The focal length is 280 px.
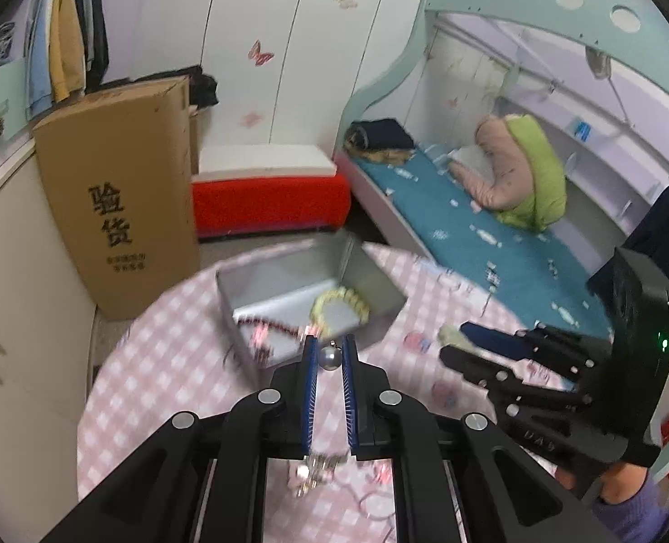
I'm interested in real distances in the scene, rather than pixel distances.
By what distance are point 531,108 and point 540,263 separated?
1.157 m

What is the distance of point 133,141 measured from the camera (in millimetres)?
508

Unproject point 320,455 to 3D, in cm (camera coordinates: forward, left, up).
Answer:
(19.3, 1.1, -15.0)

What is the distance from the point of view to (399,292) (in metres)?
0.248

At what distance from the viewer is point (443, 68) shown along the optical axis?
1.289 m

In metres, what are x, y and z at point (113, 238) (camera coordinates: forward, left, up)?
(0.670, 0.686, 0.105)

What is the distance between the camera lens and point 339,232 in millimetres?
1591

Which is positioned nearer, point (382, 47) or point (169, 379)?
point (169, 379)

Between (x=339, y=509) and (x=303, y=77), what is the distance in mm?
1549

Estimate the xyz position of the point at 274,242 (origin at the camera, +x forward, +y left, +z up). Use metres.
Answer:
(1.422, 0.308, 0.149)

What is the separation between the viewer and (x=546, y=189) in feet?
3.660

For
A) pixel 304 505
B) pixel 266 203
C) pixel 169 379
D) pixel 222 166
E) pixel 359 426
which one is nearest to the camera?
pixel 359 426

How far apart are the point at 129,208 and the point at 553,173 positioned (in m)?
1.875

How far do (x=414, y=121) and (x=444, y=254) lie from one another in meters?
1.091

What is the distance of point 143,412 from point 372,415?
218 millimetres

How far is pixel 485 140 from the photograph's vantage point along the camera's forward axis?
1299 millimetres

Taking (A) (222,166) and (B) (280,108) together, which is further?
(B) (280,108)

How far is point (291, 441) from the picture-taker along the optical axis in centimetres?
6.7

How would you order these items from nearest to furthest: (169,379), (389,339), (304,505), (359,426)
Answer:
1. (359,426)
2. (304,505)
3. (169,379)
4. (389,339)

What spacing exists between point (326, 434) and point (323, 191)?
1.220 meters

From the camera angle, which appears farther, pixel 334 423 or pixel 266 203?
pixel 266 203

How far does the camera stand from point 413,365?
27.3cm

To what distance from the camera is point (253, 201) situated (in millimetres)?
1206
